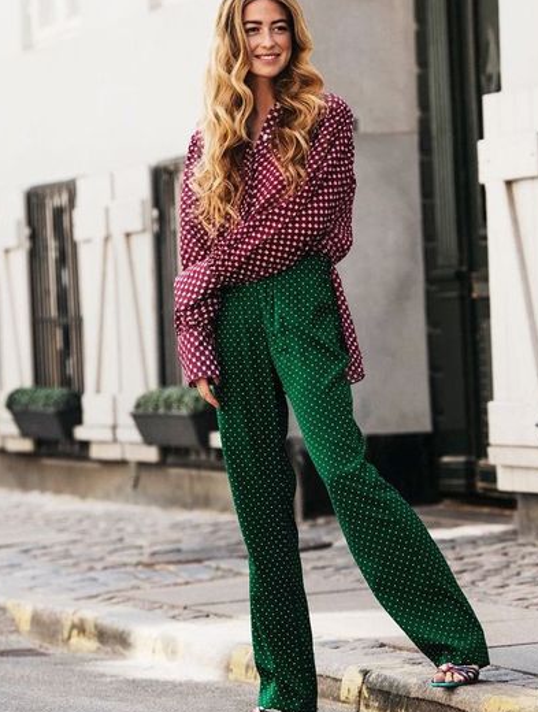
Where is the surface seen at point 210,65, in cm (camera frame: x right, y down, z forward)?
(-16, -80, 612)

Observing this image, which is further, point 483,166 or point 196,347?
point 483,166

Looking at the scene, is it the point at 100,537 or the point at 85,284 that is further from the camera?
the point at 85,284

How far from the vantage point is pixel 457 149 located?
12084 mm

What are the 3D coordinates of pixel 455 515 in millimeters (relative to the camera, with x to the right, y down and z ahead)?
(1002, 858, 11984)

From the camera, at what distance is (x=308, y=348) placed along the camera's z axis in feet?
19.8

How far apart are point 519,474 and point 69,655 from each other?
270 cm

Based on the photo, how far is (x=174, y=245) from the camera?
13641mm

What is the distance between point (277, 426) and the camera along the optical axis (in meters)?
6.20

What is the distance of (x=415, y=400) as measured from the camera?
12.5 metres

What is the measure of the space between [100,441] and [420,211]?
3256 millimetres

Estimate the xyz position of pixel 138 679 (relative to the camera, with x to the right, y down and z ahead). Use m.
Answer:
(-0.45, 1.12, 7.69)

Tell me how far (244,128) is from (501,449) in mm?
4671

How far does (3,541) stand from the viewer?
483 inches

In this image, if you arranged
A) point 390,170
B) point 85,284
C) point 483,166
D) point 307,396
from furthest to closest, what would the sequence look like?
point 85,284 → point 390,170 → point 483,166 → point 307,396

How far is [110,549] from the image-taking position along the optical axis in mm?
11470

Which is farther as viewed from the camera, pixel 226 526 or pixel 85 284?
pixel 85 284

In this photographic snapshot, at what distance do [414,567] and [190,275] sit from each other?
100 centimetres

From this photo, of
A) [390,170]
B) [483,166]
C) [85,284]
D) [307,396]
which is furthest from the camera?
[85,284]

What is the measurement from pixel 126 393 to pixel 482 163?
14.3 ft

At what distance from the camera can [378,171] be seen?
12323 millimetres

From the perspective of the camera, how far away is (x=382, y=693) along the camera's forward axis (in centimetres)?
656

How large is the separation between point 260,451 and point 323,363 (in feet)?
1.08
